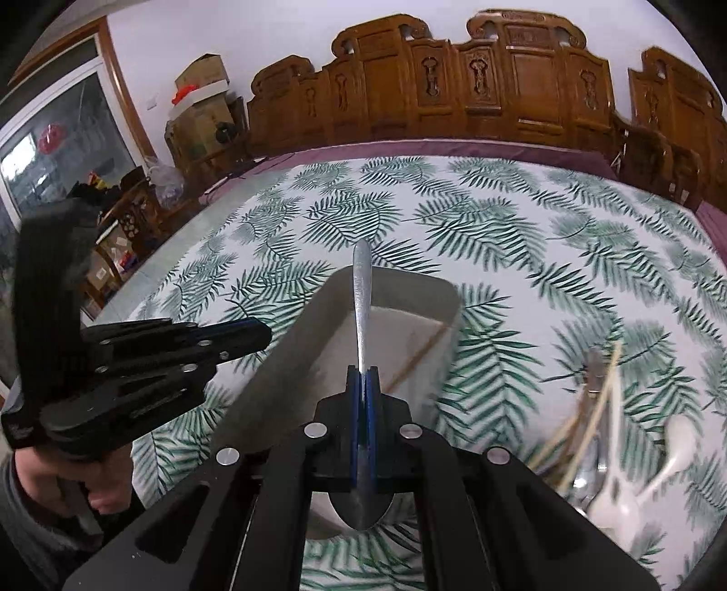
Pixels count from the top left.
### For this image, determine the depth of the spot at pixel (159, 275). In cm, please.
Roughly 53.6 cm from the viewpoint.

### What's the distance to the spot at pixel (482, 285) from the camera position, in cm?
27.3 cm, roughly.

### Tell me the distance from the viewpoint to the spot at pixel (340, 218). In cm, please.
Somewhere near 44.8 cm.

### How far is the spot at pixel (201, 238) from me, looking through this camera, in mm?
598 mm.

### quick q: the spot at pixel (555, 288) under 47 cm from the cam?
yes

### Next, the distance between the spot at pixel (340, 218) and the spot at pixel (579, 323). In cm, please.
Close to 37.8 cm.

